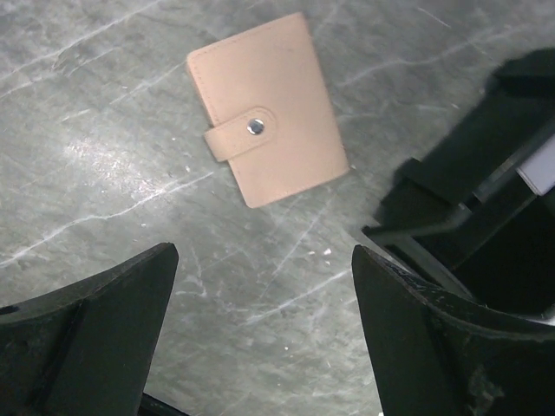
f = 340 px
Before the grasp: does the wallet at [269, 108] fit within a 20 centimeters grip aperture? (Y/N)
Y
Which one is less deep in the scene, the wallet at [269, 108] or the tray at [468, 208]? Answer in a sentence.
The tray is nearer the lens.
